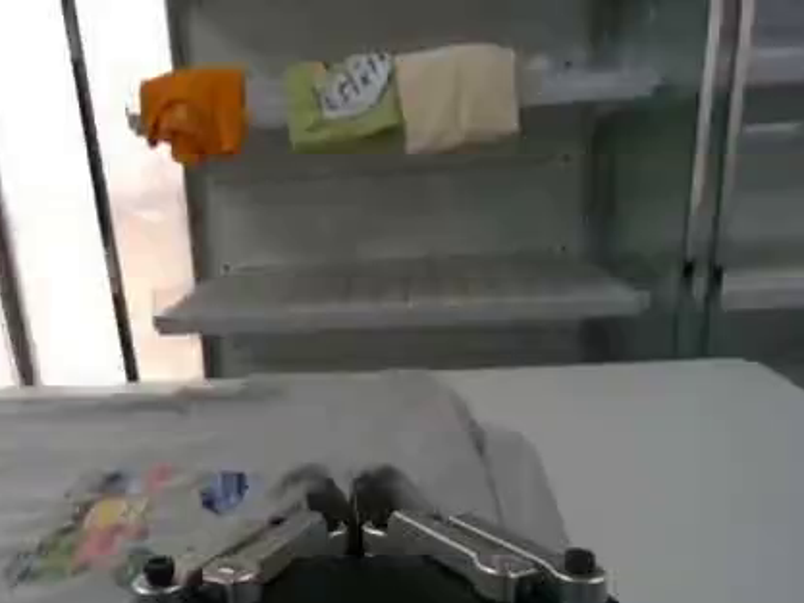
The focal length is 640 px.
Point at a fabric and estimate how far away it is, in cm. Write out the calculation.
Location: (340, 95)
Endpoints: (287, 109), (396, 94)
Span in the image = sqrt((396 - 287)^2 + (109 - 94)^2) = 110 px
Real span: about 18.4 cm
Distance from the camera = focal length * real span / span in the image = 640 * 18.4 / 110 = 107.1 cm
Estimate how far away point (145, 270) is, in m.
1.802
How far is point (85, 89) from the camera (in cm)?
101.2
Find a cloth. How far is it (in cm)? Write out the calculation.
Location: (455, 79)
Endpoints: (401, 104), (516, 88)
Span in the image = sqrt((516 - 401)^2 + (104 - 88)^2) = 116 px
Real span: about 18.8 cm
Distance from the camera = focal length * real span / span in the image = 640 * 18.8 / 116 = 103.7 cm
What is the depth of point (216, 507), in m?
0.432
